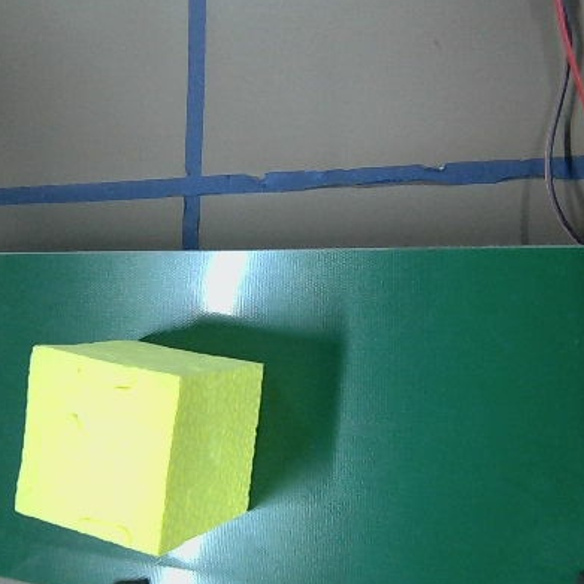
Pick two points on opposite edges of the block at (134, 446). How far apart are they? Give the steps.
True size ≈ 8.2 cm
Opposite edges: (25, 434), (252, 460)
Size in pixels = √((252 − 25)² + (460 − 434)²) = 228 px
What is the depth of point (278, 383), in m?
0.268
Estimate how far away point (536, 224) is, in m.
0.296
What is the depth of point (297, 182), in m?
0.336
